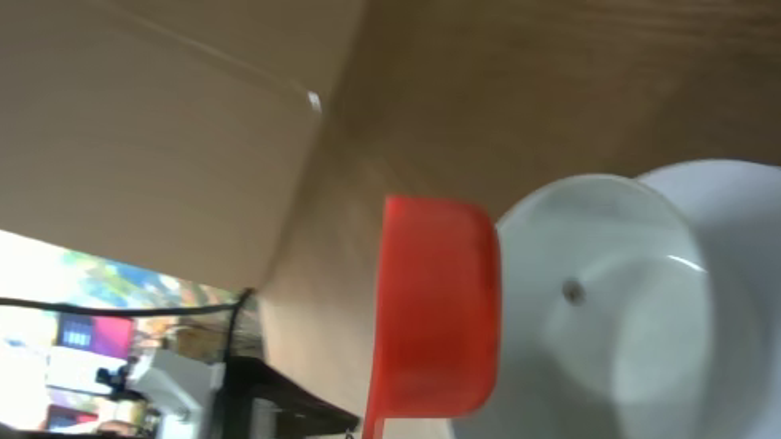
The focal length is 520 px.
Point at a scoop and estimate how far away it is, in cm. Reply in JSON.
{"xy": [437, 289], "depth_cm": 11.6}
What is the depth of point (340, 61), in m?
0.901
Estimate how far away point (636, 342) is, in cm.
19.6
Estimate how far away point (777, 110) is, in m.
0.212
